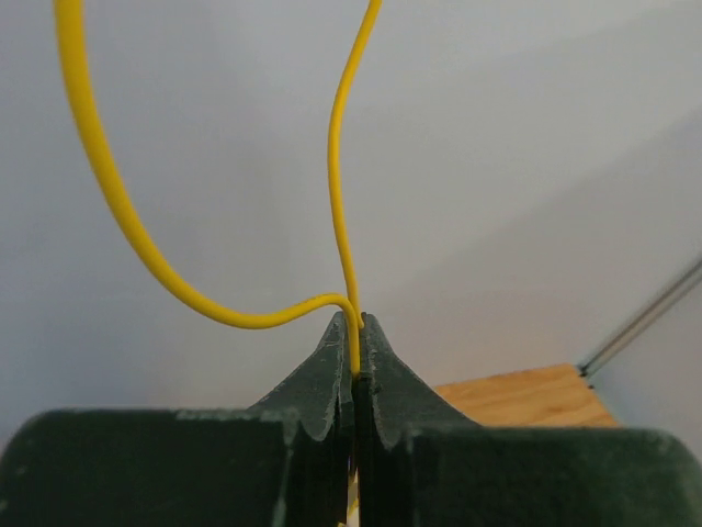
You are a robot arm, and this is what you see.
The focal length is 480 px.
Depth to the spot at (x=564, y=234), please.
60.8 cm from the camera.
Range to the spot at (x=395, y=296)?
The camera is 55.3 cm from the spot at (x=395, y=296).
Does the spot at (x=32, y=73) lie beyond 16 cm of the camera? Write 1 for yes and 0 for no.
1
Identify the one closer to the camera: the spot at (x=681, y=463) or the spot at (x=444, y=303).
The spot at (x=681, y=463) is the nearer one.
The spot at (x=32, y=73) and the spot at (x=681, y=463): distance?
About 31.9 cm.
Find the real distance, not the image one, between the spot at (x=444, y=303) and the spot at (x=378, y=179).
I get 25.2 cm.
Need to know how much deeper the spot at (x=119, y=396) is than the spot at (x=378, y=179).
by 7.1 cm
